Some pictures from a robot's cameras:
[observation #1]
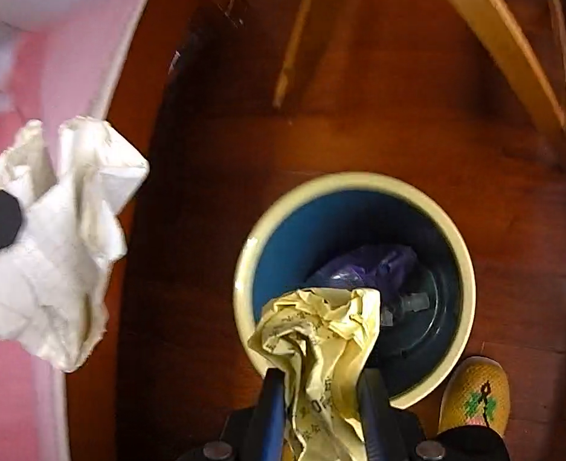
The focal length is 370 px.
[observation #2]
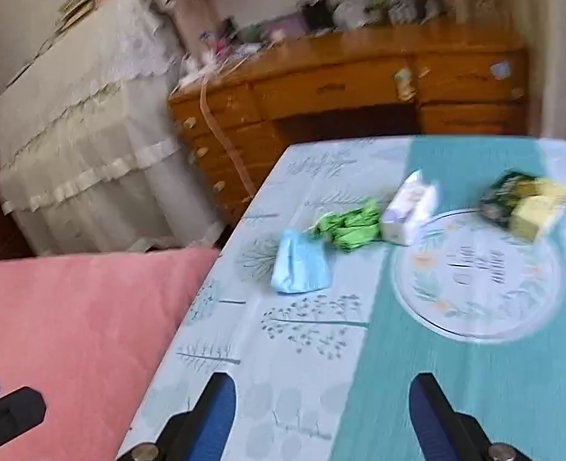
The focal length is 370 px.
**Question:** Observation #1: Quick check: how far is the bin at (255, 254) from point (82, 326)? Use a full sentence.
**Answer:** Measured in 3D, the distance from the bin at (255, 254) to point (82, 326) is 28 centimeters.

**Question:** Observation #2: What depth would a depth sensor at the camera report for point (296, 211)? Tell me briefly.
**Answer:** The distance between the lens and point (296, 211) is 57 centimeters.

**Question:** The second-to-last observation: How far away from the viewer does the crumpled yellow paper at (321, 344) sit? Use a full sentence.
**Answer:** The camera's distance to the crumpled yellow paper at (321, 344) comes out to 11 centimeters.

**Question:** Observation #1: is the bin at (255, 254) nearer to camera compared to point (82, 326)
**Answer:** no

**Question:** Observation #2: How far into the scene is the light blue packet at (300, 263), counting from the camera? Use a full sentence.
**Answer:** Looking through the camera, the light blue packet at (300, 263) is about 45 centimeters away.

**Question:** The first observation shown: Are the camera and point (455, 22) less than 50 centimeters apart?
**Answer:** no

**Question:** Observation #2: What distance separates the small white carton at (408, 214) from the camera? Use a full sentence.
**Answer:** The small white carton at (408, 214) has a depth from the camera of 43 centimeters.

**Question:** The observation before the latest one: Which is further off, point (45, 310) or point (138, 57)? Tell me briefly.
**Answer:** For point (45, 310) versus point (138, 57), the deeper object is point (138, 57).

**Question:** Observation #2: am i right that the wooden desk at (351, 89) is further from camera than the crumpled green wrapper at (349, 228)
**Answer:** yes

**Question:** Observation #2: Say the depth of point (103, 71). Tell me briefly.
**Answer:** Point (103, 71) lies at roughly 125 centimeters from the camera.

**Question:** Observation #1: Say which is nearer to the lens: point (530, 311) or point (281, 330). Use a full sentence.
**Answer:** Out of point (530, 311) and point (281, 330), closest to the camera is point (281, 330).

